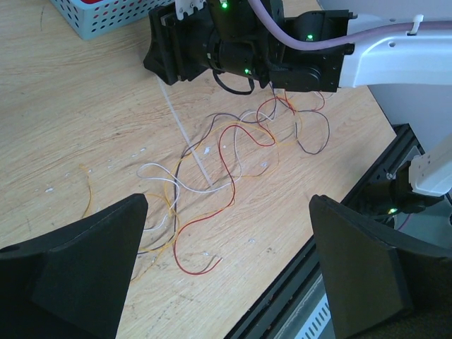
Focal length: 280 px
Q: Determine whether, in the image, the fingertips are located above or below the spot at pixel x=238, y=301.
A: above
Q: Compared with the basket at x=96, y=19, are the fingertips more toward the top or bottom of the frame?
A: bottom
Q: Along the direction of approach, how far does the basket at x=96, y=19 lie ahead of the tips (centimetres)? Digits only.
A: 31.8
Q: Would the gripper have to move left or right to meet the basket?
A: left
